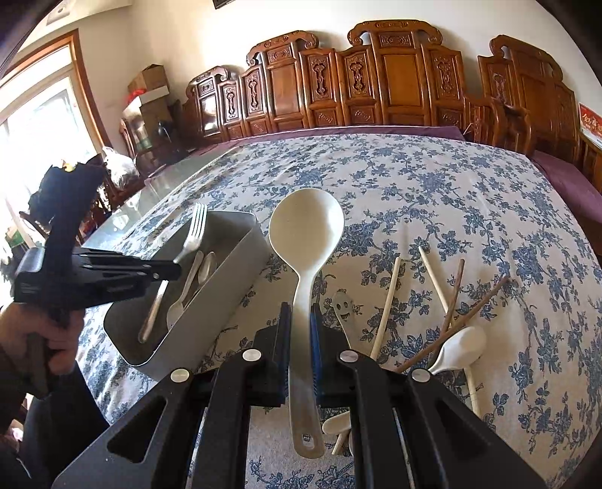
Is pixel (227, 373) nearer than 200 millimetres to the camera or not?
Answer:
yes
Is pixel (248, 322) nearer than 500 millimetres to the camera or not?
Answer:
yes
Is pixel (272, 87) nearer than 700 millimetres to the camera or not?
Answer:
no
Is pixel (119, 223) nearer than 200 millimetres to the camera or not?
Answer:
no
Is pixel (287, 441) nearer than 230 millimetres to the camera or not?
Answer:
yes
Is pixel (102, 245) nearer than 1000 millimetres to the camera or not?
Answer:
yes
